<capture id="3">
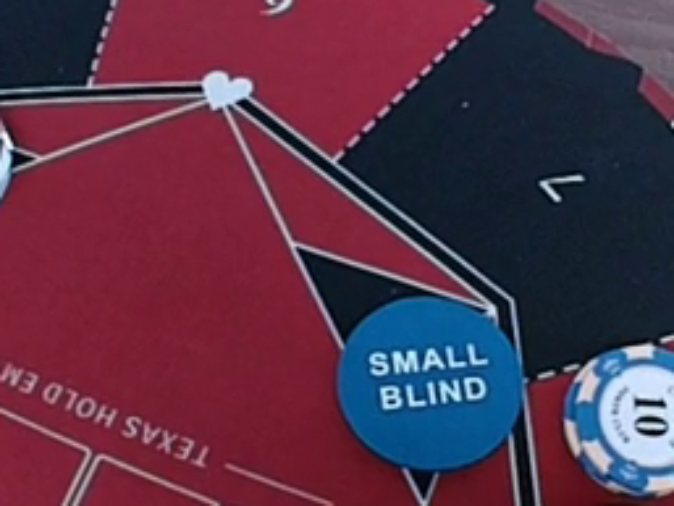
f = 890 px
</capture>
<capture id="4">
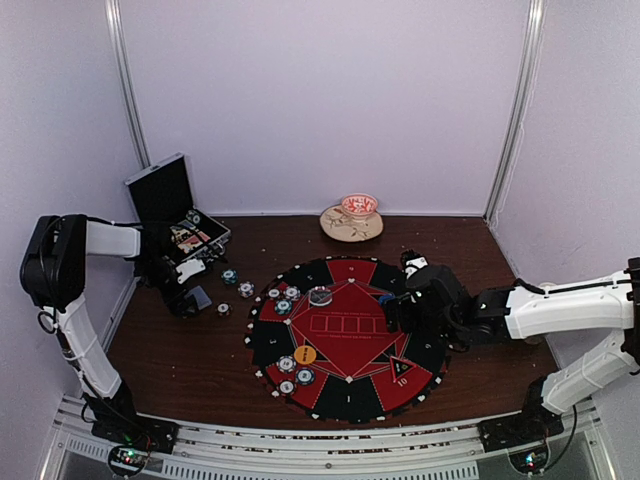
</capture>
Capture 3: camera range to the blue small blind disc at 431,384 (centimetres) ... 22.9
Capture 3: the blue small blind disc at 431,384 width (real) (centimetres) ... 4.8
